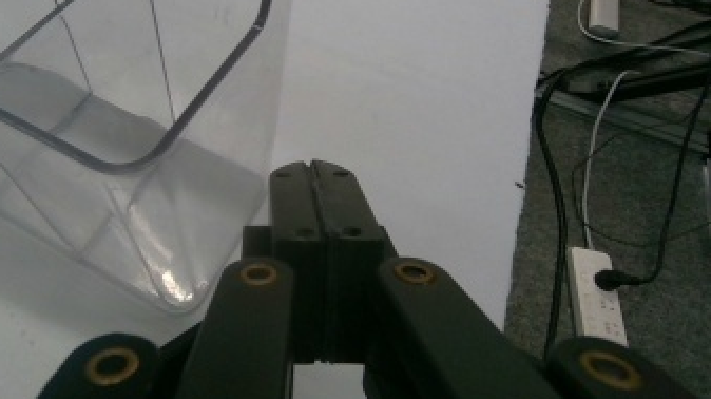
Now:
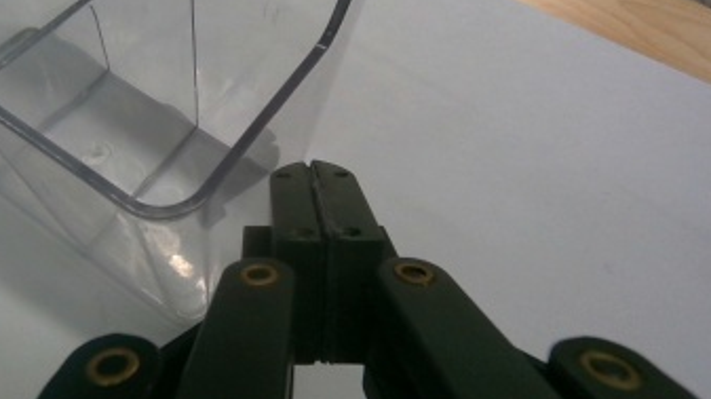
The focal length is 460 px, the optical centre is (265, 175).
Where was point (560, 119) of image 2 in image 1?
[347, 16]
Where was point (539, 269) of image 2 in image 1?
[315, 124]
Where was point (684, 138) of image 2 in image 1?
[455, 19]
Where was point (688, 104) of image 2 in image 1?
out of view
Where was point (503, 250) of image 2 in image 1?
[286, 114]
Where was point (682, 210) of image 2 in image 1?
[446, 70]
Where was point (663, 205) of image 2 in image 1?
[431, 68]
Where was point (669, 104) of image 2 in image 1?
out of view
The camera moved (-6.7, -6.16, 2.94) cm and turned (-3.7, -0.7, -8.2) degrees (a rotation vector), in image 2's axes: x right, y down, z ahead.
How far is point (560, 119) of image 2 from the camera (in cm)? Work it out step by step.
Match in image 1: (347, 16)
Lens distortion: small
Without the rotation = (347, 16) rotated by (3.7, 0.7, 8.2) degrees = (379, -4)
Disparity in x = 379 − 560 = -181 px
Pixels from centre = 379 − 265 = 114 px
Depth = (focal length × move right − pixels from centre × move ahead) / disparity = (460 × (-6.7) − 114 × 2.94) / (-181) = (-3082 − 335.16) / (-181) = -3417.16 / (-181) = 18.9 cm
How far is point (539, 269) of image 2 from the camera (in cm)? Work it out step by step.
Match in image 1: (315, 124)
Lens distortion: small
Without the rotation = (315, 124) rotated by (3.7, 0.7, 8.2) degrees = (330, 102)
Disparity in x = 330 − 539 = -209 px
Pixels from centre = 330 − 265 = 65 px
Depth = (focal length × move right − pixels from centre × move ahead) / disparity = (460 × (-6.7) − 65 × 2.94) / (-209) = (-3082 − 191.1) / (-209) = -3273.1 / (-209) = 15.7 cm
